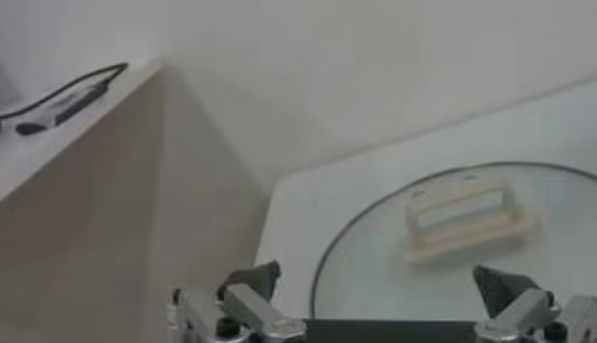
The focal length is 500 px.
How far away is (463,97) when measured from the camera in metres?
0.601

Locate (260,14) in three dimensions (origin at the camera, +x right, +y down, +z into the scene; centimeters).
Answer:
(-4.2, -18.2, 57.7)

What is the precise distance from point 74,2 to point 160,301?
426 millimetres

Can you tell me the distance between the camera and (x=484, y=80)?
23.18 inches

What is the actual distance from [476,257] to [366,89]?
11.07 inches

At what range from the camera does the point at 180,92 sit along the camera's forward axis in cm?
62.8

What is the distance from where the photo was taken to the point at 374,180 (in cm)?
56.6

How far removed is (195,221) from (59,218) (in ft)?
0.598

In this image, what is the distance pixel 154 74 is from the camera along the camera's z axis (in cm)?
61.9

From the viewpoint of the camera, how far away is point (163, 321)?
2.572ft

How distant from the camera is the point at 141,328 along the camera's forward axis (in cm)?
79.3

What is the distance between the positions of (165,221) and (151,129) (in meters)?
0.135

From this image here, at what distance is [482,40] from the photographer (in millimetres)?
566

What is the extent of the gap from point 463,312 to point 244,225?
40.3 centimetres

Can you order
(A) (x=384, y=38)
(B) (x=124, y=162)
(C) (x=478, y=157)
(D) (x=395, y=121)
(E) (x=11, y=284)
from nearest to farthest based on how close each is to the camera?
(C) (x=478, y=157), (A) (x=384, y=38), (D) (x=395, y=121), (B) (x=124, y=162), (E) (x=11, y=284)

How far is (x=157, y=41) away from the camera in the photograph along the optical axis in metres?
0.601

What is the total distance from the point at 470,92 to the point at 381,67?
0.118 m

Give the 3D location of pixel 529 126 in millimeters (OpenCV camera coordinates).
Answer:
(262, -51, 533)

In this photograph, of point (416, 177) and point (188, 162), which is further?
point (188, 162)

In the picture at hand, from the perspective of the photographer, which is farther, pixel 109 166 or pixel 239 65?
pixel 109 166

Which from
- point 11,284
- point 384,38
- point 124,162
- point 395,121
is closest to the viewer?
point 384,38

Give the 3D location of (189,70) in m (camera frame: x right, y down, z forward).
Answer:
(-0.129, -0.122, 0.614)
